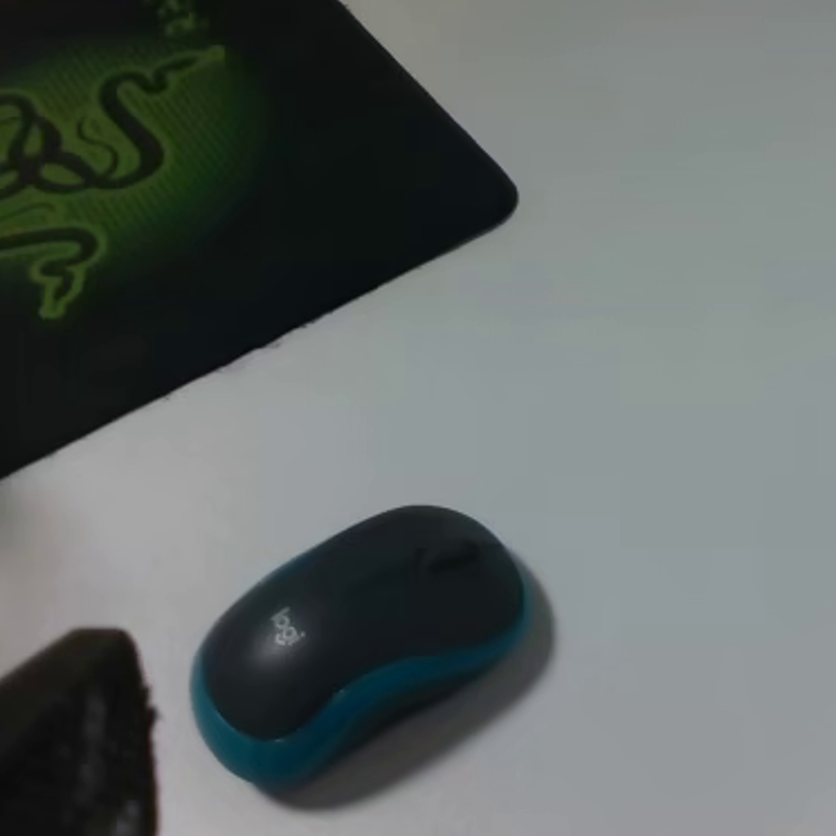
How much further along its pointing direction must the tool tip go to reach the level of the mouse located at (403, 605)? Ignoring sideways offset, the mouse located at (403, 605) is ahead of the fingertips along the gripper's axis by 8.9 inches.
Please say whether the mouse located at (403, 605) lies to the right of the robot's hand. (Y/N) N
